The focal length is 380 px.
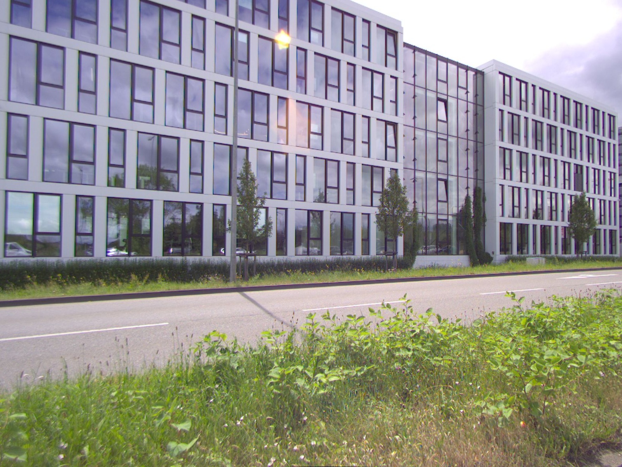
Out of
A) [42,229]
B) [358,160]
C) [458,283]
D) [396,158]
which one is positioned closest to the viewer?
[458,283]

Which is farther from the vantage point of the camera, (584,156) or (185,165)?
(584,156)

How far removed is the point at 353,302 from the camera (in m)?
9.02

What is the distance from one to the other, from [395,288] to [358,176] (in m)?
17.7

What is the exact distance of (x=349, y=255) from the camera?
27.3 meters

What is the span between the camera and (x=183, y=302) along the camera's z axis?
8797mm

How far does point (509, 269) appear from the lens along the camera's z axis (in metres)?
17.0

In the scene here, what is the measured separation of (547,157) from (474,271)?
105ft

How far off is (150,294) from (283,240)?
15508mm

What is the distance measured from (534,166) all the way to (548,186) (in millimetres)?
3240

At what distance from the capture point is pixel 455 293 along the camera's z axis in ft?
33.7

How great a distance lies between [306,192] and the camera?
25951mm

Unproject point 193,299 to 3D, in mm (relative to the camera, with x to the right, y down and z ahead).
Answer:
(-2765, 1510, 9194)

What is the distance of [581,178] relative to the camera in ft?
143

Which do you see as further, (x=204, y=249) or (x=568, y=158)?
(x=568, y=158)

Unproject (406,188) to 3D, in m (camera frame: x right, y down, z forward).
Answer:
(6.06, -2.74, 23.90)

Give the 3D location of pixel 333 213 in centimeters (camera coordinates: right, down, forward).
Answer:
(171, -141, 2841)

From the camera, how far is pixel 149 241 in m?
21.3

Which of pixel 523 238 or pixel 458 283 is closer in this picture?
pixel 458 283

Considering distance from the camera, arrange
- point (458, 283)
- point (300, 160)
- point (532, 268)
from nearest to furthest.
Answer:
point (458, 283), point (532, 268), point (300, 160)

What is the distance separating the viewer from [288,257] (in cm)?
2510

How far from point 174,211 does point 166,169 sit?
638 cm

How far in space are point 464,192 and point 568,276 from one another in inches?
857
